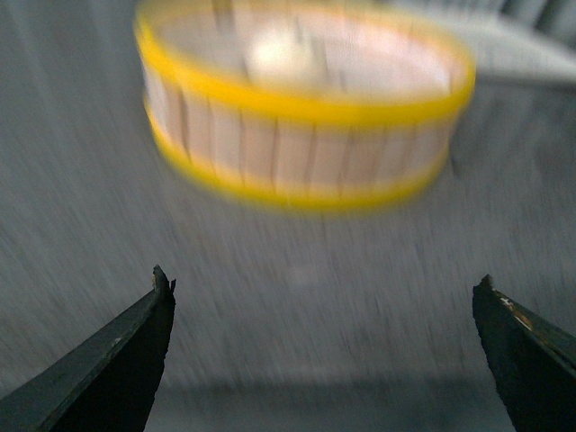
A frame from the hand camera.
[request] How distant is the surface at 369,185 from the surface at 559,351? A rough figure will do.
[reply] 14 centimetres
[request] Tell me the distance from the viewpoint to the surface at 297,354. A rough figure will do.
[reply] 15 centimetres
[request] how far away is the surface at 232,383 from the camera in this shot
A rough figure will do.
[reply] 14 centimetres
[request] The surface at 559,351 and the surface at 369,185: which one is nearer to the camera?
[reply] the surface at 559,351
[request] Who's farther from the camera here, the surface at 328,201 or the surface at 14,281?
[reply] the surface at 328,201
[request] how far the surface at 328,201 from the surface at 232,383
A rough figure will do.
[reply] 11 centimetres
